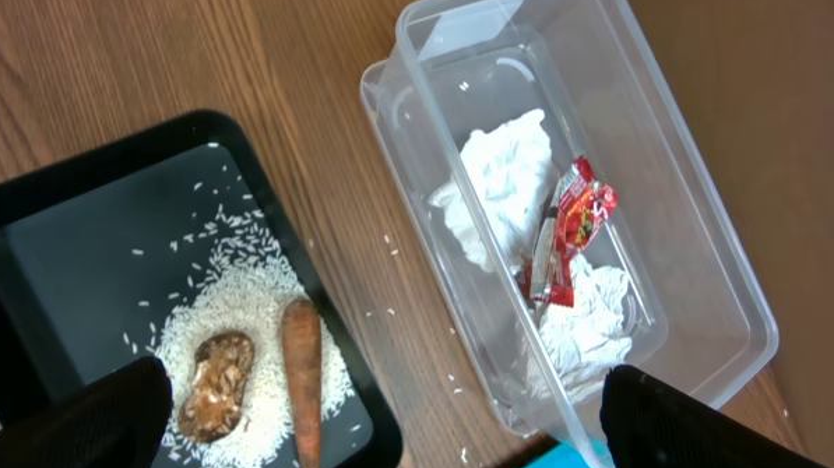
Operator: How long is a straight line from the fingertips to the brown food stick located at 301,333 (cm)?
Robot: 21.2 centimetres.
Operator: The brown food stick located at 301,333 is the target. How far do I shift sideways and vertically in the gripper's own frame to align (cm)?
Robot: Left: 5.7 centimetres / down: 12.3 centimetres.
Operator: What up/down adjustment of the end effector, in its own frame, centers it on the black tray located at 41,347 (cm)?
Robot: Down: 11.9 centimetres.
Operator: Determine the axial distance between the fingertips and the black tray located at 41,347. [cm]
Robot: 14.4 centimetres.
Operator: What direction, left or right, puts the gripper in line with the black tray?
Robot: Left.
